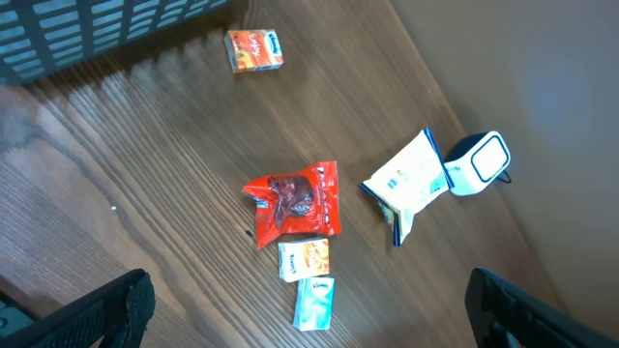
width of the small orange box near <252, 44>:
0.075 metres.
